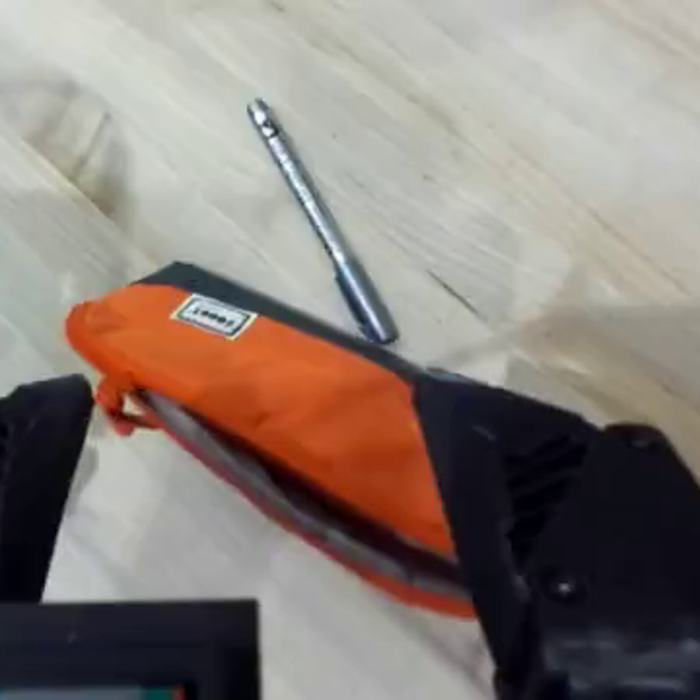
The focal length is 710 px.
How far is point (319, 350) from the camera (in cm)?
31.3
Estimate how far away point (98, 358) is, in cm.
30.6
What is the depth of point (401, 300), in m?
0.348
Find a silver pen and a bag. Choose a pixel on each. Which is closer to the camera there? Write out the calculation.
Silver pen: at (321, 222), depth ~ 35.5 cm
Bag: at (279, 420), depth ~ 27.5 cm
Depths: 27.5 < 35.5
Closer: bag
